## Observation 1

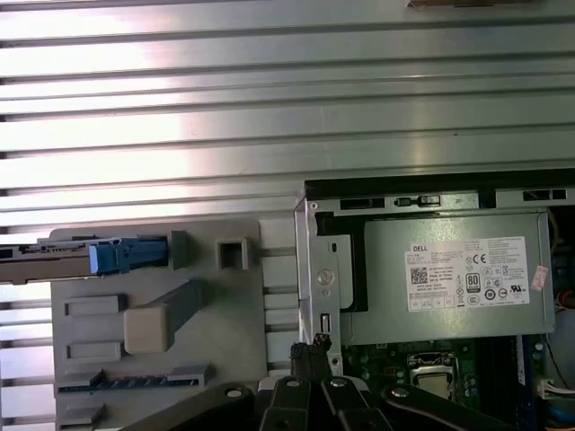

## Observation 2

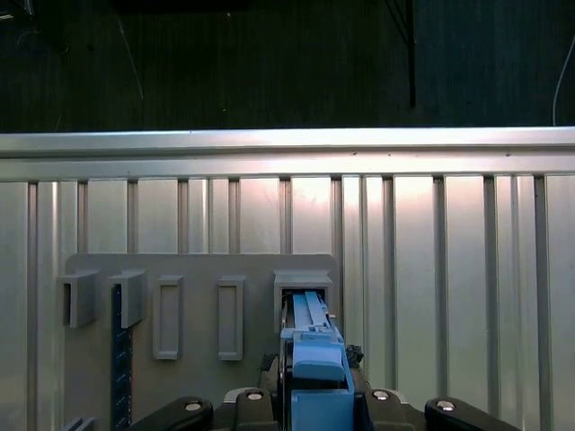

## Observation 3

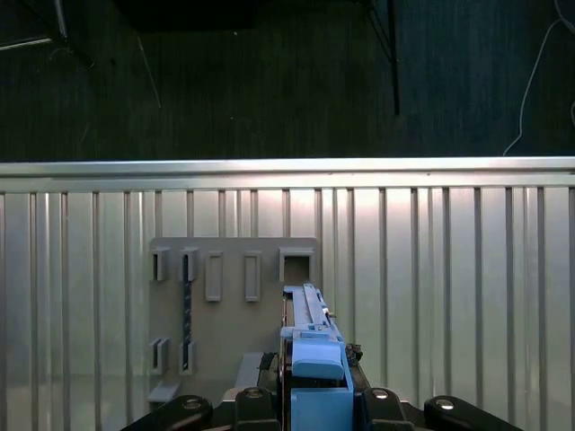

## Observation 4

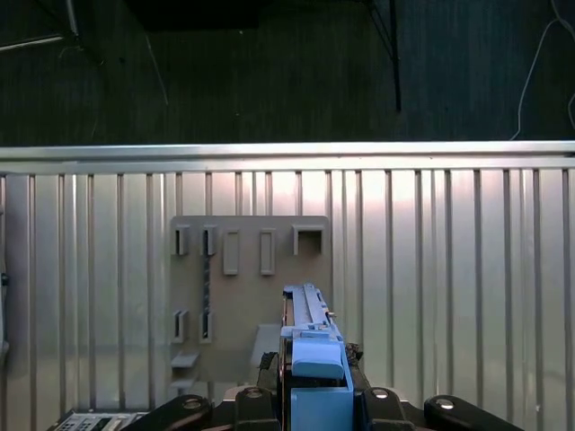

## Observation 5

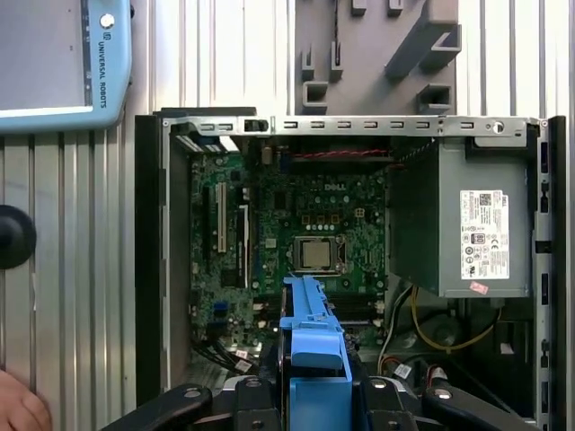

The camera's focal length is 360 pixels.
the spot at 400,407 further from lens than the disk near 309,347 No.
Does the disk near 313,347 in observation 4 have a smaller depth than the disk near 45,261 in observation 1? Yes.
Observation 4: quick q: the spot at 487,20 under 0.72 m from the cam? No.
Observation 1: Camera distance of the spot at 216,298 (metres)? 0.37
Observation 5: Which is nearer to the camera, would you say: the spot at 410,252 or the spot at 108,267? spot at 410,252
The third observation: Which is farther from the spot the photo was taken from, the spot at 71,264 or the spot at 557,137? spot at 557,137
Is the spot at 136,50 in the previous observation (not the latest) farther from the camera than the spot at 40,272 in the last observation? Yes.
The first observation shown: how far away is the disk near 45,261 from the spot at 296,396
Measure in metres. 0.19
